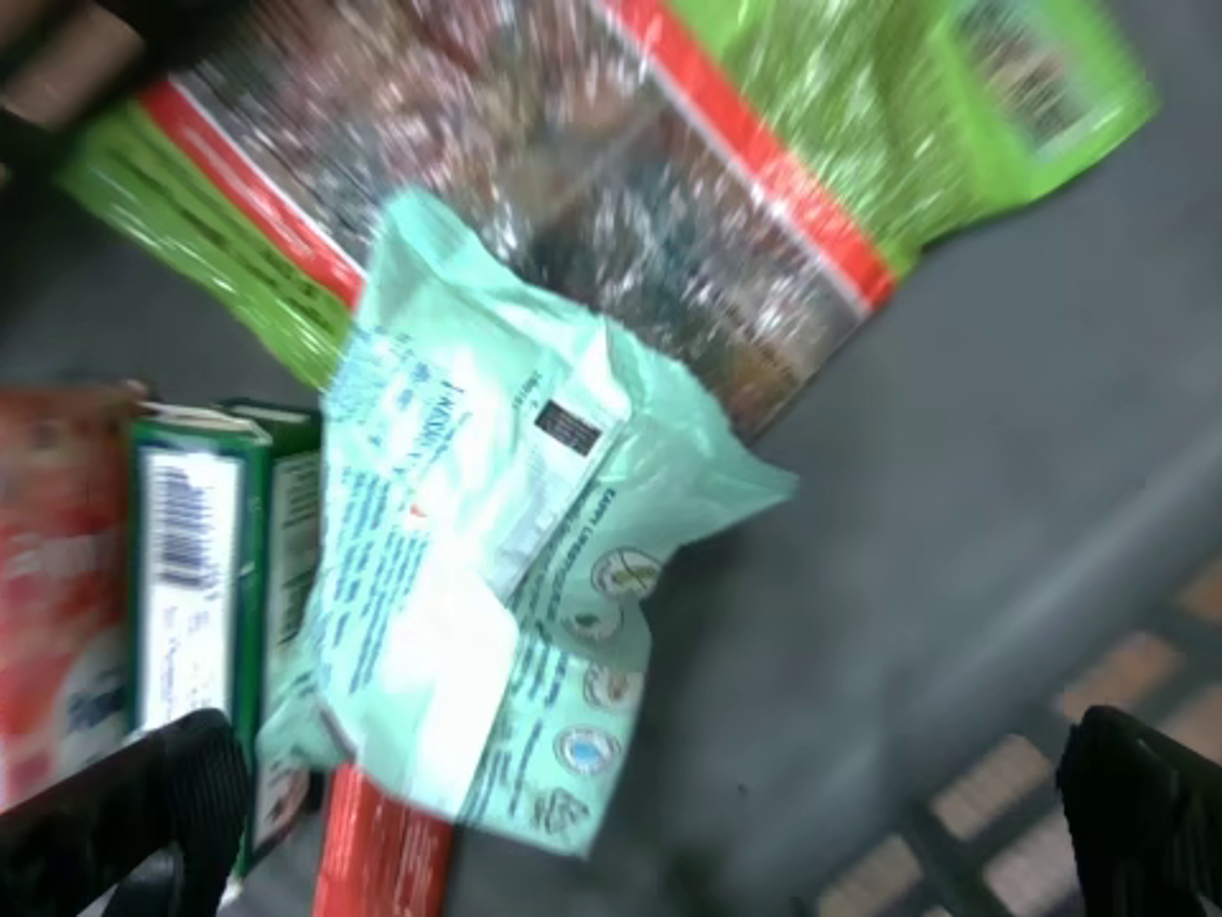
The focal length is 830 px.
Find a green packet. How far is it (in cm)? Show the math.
Location: (535, 457)
Edges: (422, 806), (600, 317)
Size in the image = √((600 − 422)² + (806 − 317)²) = 520 px
Actual size ≈ 9.1 cm
Depth = focal length × actual size / size in the image = 830 × 9.1 / 520 = 14.5 cm
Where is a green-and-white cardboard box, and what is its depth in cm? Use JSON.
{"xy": [230, 459], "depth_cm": 15.4}
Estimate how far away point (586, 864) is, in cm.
20.5
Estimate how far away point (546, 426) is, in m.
0.132
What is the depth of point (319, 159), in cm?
15.6
